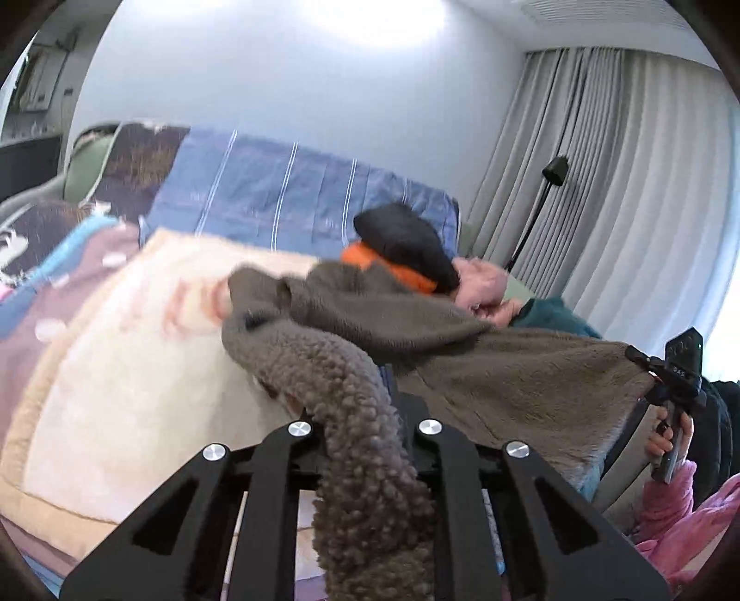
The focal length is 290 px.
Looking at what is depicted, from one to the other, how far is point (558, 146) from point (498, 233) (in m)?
0.666

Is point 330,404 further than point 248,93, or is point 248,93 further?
point 248,93

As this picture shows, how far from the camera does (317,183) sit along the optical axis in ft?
4.037

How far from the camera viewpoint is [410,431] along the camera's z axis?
0.262ft

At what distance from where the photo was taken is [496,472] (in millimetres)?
61

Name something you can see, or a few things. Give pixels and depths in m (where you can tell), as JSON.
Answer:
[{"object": "bed", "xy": [296, 194], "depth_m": 1.187}, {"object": "cream blanket", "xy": [125, 370]}, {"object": "pink garment", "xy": [481, 287], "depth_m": 0.739}, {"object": "brown fleece garment", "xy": [486, 370]}, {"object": "teal garment", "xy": [555, 315], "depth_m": 0.629}]

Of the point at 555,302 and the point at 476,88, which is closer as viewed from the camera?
the point at 555,302

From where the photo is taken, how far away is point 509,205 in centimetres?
148.4

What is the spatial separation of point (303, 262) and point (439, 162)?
1.122 meters

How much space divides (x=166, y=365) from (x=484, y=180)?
1895 mm

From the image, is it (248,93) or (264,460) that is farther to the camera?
(248,93)

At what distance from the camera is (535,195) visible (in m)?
1.324

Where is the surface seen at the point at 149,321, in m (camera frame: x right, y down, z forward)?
(-0.332, 0.033, 0.340)

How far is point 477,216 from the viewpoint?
1673mm

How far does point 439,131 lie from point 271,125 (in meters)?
0.957

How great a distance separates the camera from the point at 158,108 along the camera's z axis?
0.877 metres

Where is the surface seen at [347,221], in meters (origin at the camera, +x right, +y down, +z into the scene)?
(-0.088, -0.359, 1.273)

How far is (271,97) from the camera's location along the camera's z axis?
1.085m
